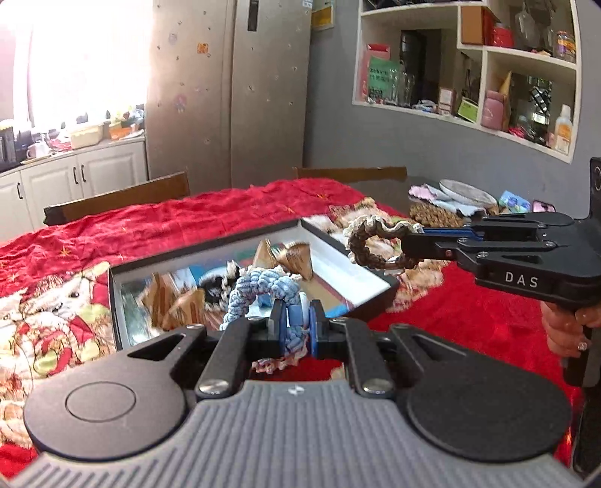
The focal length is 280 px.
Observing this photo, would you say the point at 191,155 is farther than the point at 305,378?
Yes

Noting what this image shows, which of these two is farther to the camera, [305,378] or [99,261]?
[99,261]

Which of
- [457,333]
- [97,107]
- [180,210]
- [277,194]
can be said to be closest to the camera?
[457,333]

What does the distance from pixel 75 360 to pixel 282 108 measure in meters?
1.554

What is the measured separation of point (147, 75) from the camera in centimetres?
103.1

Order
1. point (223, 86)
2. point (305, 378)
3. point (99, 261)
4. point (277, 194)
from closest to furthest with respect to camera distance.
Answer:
point (305, 378) → point (99, 261) → point (277, 194) → point (223, 86)

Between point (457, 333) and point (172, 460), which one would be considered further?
point (457, 333)

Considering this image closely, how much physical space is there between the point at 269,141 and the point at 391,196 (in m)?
0.968

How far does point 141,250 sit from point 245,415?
0.452 m

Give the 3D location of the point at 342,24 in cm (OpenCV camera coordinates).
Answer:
(25.3, -120.7, 121.9)

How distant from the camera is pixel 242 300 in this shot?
0.167 m

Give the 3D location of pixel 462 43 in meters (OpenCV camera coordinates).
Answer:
(0.618, -0.733, 0.718)

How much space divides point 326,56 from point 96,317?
65.52 inches

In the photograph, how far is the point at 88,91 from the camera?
1408mm

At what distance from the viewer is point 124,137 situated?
1.466 m

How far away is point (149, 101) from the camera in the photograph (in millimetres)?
1102

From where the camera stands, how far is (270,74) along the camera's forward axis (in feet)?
4.437

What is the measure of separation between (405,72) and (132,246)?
138.9 centimetres

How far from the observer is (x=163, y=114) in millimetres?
1174

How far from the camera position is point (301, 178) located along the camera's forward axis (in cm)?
86.4

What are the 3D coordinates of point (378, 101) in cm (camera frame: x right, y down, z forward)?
(39.7, -66.7, 120.8)

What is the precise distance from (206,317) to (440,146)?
1058 mm

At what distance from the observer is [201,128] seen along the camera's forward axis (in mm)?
1307
